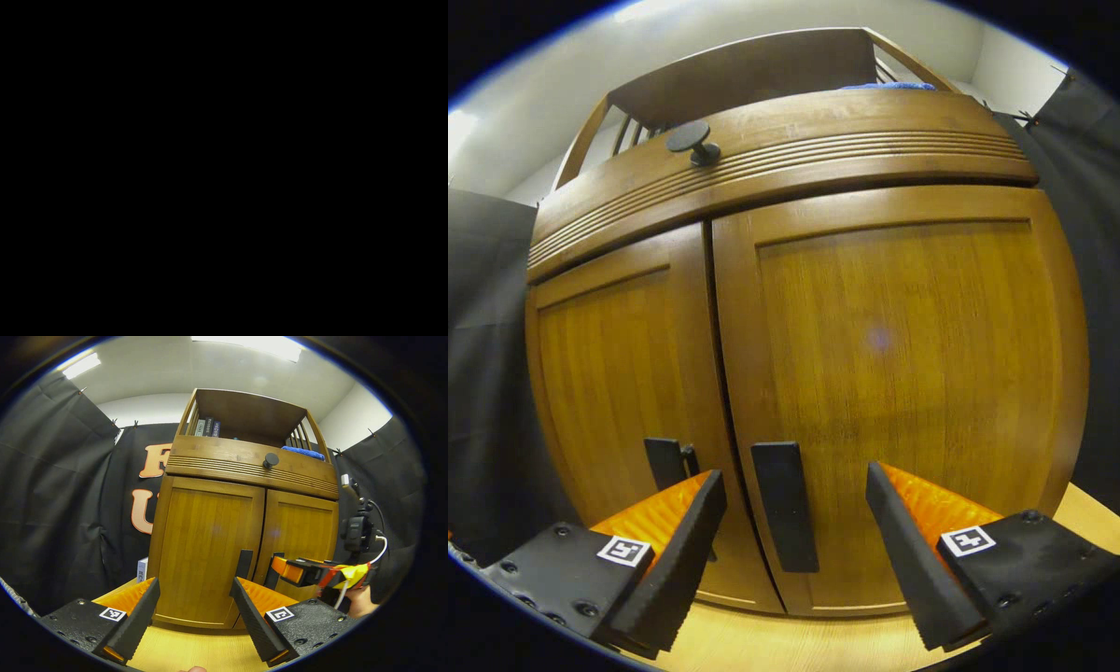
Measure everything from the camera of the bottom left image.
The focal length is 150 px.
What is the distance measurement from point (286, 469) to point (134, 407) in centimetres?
188.1

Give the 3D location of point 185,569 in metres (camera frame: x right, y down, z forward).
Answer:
(-0.092, 0.191, 0.340)

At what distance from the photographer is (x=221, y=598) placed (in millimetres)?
334

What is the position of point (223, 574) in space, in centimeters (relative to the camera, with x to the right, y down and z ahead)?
(0.5, 20.4, 34.8)

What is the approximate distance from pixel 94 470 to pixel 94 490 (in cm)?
16.7

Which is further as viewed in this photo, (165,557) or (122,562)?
(122,562)

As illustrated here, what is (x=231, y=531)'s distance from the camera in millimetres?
370

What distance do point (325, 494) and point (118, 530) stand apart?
115.8cm

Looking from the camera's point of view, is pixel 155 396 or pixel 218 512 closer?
pixel 218 512

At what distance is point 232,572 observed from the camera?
35.0 cm

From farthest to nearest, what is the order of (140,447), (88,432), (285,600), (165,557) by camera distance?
(140,447)
(88,432)
(165,557)
(285,600)

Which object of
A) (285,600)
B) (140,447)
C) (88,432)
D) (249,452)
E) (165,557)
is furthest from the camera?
(140,447)

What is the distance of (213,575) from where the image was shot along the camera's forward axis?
345 mm

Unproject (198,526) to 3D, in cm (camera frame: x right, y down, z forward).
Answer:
(-6.2, 6.3, 36.3)

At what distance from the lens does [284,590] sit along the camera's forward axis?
1.164 feet

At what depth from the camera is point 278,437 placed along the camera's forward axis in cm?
87.2

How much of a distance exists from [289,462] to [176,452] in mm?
347

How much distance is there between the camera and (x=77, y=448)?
52.6 cm

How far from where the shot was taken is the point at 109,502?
81.4 centimetres

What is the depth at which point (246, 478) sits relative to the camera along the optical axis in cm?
39.9

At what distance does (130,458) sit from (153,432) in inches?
12.53

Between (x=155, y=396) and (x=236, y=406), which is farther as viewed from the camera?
(x=155, y=396)

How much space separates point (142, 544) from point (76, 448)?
2.813 feet
